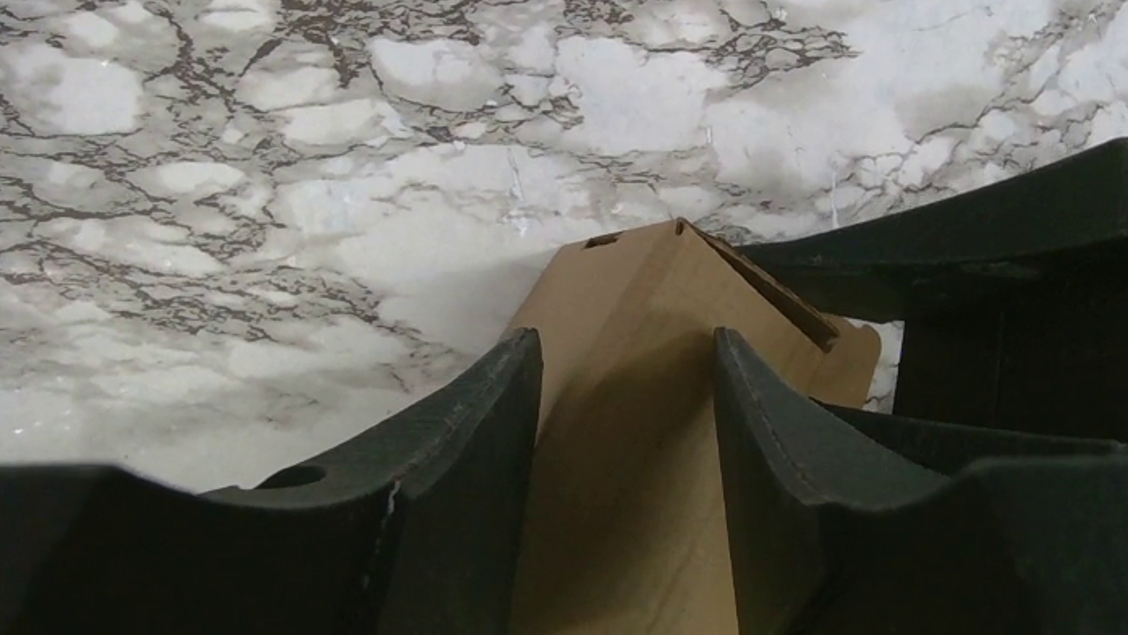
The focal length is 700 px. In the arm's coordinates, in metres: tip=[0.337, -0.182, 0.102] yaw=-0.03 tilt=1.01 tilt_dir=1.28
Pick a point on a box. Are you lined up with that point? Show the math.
Box: at (625, 571)
Spot straight below the gripper: (624, 343)
Offset right in the image ~ -0.001 m
Offset up in the image ~ -0.046 m
Image right, in the arm's axes = (cos(yaw), sin(yaw)) = (cos(-0.03), sin(-0.03)) = (1.000, -0.030)
Image up, in the arm's axes = (-sin(yaw), cos(yaw)) = (0.030, 1.000)
Move = offset right * image right + offset up * image up = -0.001 * (1.000, -0.030) + (-0.046) * (0.030, 1.000) = (-0.002, -0.046) m
Goal = tip + move = (0.337, -0.182) + (-0.002, -0.046) = (0.335, -0.228) m
Length of the move = sqrt((-0.002)**2 + (-0.046)**2) = 0.046 m
Lined up (within 0.02 m)? 0.046 >= 0.02, so no
